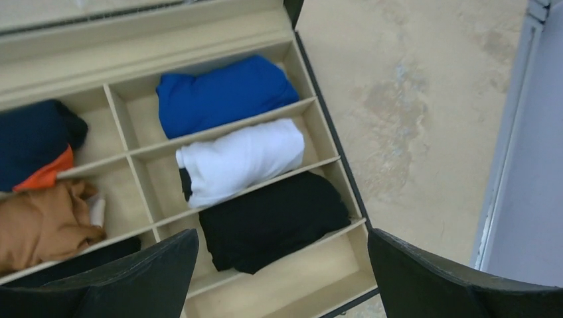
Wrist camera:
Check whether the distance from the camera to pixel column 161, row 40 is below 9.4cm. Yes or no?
no

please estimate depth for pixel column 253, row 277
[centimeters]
Seen from the camera, pixel column 253, row 277 lies at a depth of 27cm.

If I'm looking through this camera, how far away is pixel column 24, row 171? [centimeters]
The camera sees pixel column 24, row 171 at a depth of 19cm.

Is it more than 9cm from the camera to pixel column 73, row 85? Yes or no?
yes

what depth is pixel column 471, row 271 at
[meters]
Pixel column 471, row 271 has a depth from the camera of 0.08m.

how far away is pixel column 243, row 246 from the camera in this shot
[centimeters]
From the viewpoint of this photo, pixel column 243, row 246 is 23cm away.

